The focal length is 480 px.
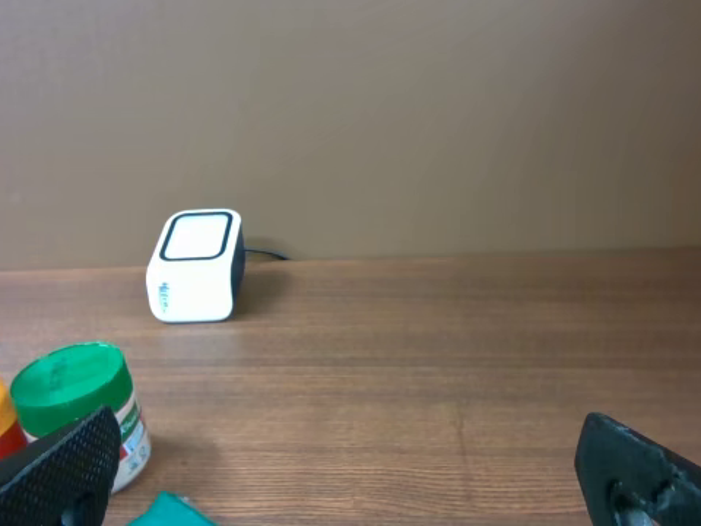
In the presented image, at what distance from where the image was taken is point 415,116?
1.861 feet

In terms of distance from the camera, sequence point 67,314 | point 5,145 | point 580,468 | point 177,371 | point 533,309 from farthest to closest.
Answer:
point 5,145 → point 67,314 → point 533,309 → point 177,371 → point 580,468

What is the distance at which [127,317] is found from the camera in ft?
1.723

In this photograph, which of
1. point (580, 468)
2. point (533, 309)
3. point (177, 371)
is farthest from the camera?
point (533, 309)

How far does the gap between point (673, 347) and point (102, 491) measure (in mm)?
487

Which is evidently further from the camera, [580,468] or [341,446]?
[341,446]

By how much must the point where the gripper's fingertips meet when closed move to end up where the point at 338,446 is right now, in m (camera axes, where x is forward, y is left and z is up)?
(0.247, 0.008, -0.098)

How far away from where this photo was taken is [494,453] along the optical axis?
33.1 cm

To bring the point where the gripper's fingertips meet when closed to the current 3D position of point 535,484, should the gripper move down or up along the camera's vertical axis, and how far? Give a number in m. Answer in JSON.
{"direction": "down", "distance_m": 0.109}

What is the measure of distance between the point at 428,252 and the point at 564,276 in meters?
0.172

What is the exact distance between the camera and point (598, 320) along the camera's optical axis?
478 mm

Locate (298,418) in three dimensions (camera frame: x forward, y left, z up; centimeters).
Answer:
(37.1, 4.0, -12.2)

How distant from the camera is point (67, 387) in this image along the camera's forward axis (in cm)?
28.2

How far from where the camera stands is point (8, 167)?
60.2 cm

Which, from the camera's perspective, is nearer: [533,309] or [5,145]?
[533,309]

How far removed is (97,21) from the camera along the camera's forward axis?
1.728ft

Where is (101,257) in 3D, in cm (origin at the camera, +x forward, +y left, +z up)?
(65.5, 34.6, 0.7)

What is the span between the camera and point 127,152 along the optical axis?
591mm

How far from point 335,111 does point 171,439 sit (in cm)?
39.5

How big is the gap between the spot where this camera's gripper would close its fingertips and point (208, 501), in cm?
25.7

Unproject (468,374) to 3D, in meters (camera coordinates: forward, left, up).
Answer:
(0.411, -0.102, -0.097)

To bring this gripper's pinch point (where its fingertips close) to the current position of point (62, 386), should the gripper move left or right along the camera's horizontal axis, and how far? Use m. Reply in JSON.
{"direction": "left", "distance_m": 0.173}

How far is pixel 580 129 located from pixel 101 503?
617 mm

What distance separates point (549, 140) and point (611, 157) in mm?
82

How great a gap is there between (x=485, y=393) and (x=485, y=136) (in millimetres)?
327

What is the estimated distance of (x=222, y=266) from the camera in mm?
496
